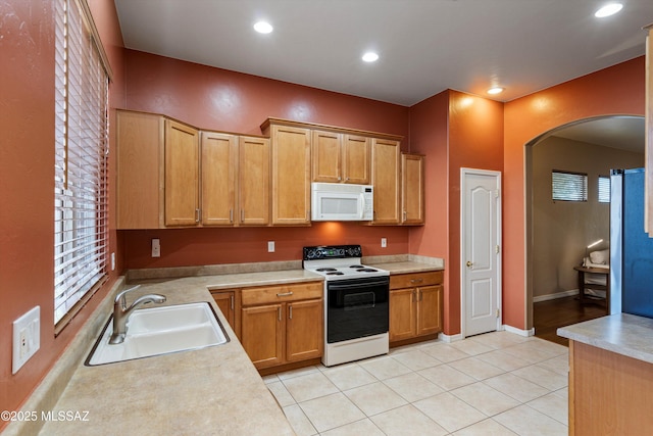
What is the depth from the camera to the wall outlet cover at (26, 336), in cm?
85.3
